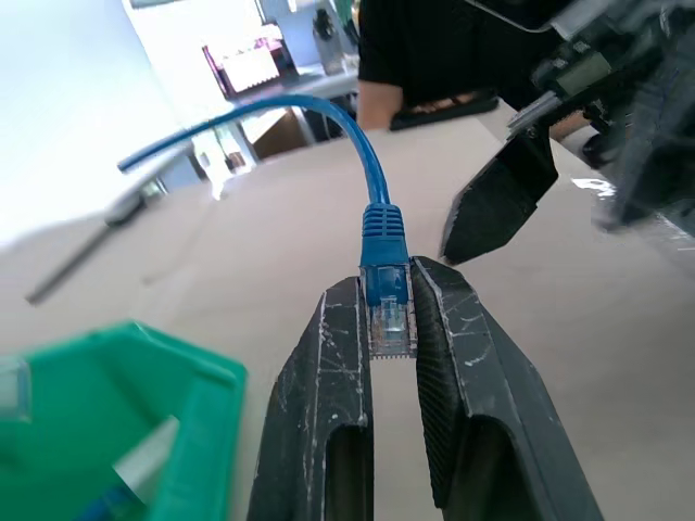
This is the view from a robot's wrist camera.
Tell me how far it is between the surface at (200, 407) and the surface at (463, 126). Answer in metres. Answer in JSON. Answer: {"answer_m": 0.483}
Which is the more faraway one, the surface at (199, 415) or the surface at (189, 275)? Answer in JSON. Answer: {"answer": "surface at (189, 275)"}
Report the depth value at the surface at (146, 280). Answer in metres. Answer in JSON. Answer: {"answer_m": 0.414}
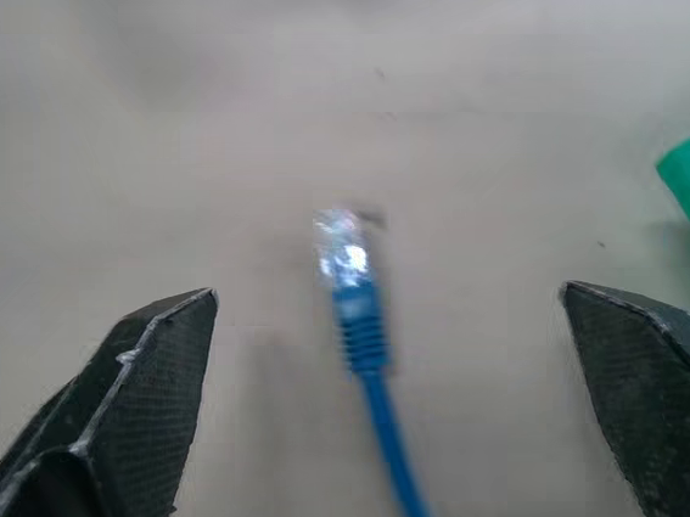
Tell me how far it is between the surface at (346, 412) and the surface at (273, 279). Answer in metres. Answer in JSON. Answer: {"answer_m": 0.038}
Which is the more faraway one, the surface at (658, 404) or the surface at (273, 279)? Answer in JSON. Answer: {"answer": "surface at (273, 279)"}
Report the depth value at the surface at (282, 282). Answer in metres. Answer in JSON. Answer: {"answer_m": 0.125}
